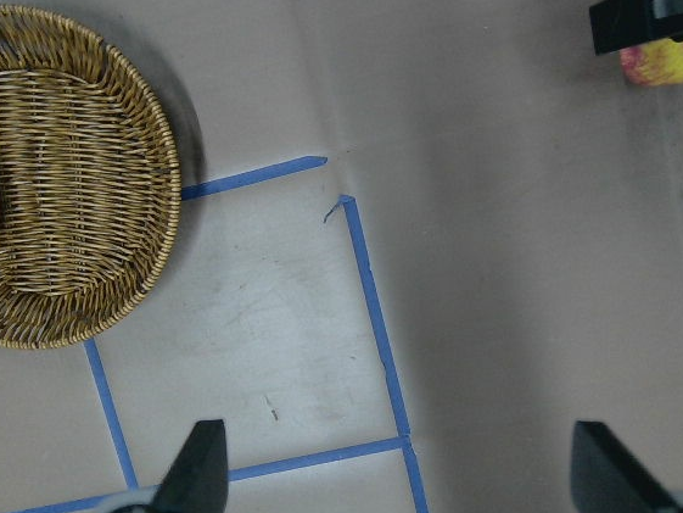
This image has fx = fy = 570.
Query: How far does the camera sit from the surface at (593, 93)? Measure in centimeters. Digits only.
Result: 40.6
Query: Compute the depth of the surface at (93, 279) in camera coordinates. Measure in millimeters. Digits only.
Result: 447
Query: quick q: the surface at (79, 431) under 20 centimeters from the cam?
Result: no
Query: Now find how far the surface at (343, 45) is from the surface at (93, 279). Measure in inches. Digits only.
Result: 10.3
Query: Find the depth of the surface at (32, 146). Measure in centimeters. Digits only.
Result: 43.4
